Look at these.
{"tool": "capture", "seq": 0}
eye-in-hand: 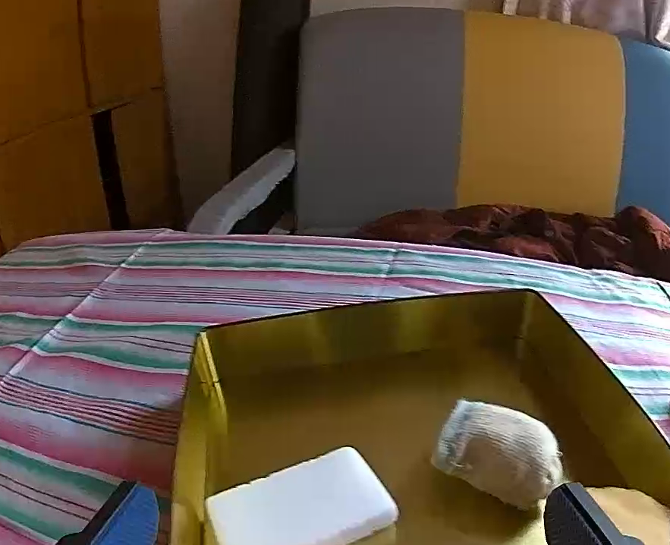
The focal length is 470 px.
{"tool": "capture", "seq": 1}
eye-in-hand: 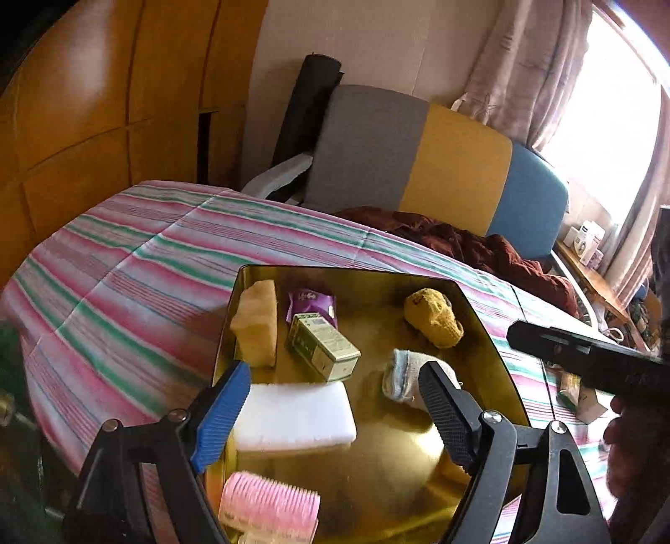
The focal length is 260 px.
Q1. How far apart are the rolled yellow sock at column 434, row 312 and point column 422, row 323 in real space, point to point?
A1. I get 2.0 cm.

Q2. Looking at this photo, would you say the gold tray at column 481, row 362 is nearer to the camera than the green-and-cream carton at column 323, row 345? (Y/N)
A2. N

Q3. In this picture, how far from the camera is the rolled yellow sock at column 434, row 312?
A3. 27.2 cm from the camera.

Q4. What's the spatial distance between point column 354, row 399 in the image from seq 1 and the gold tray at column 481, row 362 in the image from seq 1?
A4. Around 15.7 cm, point to point.

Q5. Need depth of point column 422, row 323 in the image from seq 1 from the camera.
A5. About 28.3 cm from the camera.

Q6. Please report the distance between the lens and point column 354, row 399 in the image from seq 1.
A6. About 23.0 cm from the camera.

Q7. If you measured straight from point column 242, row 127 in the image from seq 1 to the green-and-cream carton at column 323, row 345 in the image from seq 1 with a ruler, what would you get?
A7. It's about 135.6 cm.

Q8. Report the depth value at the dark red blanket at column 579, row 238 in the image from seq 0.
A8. The dark red blanket at column 579, row 238 in the image from seq 0 sits about 85.0 cm away.

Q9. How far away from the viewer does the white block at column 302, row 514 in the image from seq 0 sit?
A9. Somewhere near 22.5 cm.

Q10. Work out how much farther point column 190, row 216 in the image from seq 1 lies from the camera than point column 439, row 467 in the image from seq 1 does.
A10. Approximately 23.4 cm.

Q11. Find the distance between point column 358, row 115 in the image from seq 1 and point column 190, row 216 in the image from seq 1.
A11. I get 76.1 cm.

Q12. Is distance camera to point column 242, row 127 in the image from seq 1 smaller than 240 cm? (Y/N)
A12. Y

